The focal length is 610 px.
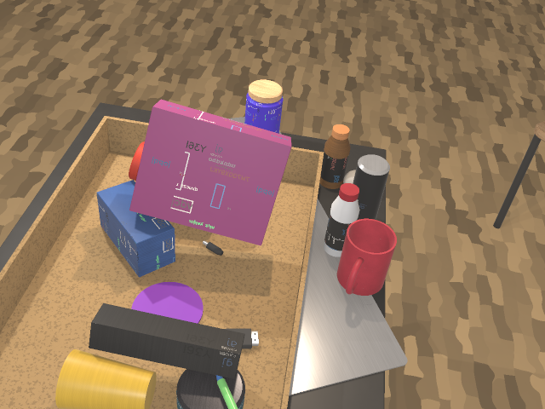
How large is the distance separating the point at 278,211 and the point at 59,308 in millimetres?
390

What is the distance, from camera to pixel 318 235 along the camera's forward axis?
1027 millimetres

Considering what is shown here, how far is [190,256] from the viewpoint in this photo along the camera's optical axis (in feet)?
3.165

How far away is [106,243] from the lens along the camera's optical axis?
97.1 cm

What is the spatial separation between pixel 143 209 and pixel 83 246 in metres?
0.140

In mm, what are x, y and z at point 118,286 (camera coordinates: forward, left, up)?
(908, 227, -121)

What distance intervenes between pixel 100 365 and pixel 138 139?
500 millimetres

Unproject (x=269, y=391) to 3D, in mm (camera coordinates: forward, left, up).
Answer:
(798, 4, -246)

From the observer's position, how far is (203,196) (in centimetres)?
88.4

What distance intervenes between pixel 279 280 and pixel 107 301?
25.6cm

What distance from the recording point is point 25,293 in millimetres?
884

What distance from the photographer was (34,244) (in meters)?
0.890

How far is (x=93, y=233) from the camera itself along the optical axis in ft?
3.227

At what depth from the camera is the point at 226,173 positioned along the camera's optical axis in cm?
87.2

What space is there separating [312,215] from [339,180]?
0.600ft

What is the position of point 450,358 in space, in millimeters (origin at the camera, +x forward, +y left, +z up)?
(1841, -545, -472)

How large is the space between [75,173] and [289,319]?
422mm

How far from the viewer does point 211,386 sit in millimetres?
757
